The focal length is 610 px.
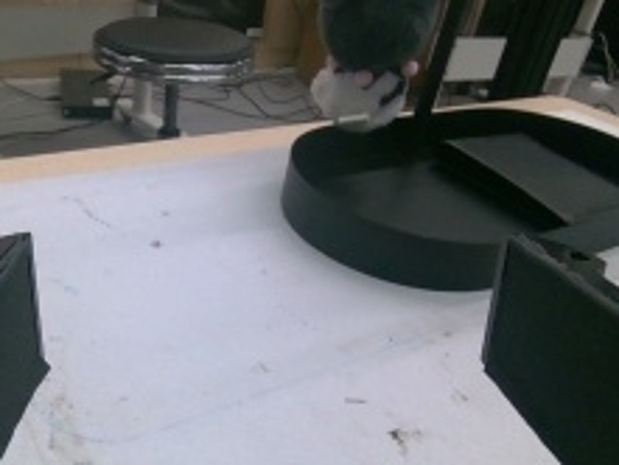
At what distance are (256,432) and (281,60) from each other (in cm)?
282.4

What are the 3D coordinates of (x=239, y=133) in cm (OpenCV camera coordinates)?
(-5.7, -7.9, 48.3)

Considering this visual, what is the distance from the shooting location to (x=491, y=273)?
32.8 cm

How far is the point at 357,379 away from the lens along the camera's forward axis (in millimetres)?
253

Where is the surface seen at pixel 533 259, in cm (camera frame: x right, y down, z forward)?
(3.4, 0.4, 10.0)

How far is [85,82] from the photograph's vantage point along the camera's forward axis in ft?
7.03

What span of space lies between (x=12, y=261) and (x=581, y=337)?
8.1 cm

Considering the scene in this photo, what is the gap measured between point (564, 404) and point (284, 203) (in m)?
0.28

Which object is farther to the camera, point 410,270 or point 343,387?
point 410,270

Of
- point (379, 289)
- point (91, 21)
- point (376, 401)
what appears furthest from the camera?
point (91, 21)

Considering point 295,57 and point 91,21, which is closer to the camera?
point 91,21

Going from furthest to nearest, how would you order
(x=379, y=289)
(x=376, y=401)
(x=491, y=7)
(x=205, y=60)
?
(x=491, y=7)
(x=205, y=60)
(x=379, y=289)
(x=376, y=401)

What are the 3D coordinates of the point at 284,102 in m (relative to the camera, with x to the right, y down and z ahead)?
(-0.116, -0.551, 2.624)

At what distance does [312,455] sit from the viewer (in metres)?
0.21

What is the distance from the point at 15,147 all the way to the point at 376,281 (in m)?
1.73

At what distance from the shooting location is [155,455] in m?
0.20

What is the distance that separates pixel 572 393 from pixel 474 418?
169 millimetres

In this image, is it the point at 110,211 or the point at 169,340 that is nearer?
the point at 169,340

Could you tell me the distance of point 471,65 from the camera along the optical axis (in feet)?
7.40

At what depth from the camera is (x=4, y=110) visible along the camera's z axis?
197.2 cm

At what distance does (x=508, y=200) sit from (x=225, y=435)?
29.1 centimetres

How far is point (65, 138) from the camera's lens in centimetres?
187.3

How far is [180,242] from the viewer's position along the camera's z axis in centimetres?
31.9
